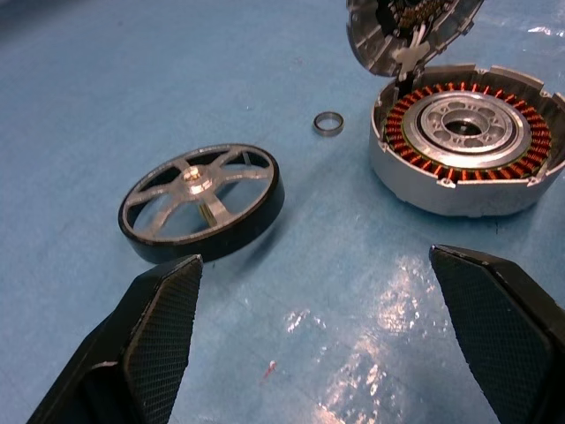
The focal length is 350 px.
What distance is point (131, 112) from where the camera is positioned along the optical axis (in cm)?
26.0

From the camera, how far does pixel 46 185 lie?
22.4 centimetres

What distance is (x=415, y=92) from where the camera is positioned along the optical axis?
0.653 feet

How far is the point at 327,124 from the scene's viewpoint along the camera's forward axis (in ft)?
0.754

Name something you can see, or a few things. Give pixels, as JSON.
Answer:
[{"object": "tiny ring", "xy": [328, 123]}]

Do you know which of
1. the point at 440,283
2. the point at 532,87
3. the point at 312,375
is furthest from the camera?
the point at 532,87

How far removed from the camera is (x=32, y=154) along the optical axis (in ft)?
0.794

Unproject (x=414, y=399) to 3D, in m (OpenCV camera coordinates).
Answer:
(0.052, 0.073, 0.138)

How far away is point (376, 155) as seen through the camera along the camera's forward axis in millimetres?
181

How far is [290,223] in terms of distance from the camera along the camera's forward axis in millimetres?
189

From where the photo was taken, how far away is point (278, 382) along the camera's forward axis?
146 millimetres

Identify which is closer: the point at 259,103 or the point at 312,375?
the point at 312,375

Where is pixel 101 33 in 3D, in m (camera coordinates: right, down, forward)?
(-0.181, -0.181, 0.339)

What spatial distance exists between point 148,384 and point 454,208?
0.495 feet

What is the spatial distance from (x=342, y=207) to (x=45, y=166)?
0.201 meters

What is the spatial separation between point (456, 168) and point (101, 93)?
26.7 centimetres

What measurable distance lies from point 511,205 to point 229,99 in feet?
0.629

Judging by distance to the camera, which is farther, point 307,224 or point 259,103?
point 259,103
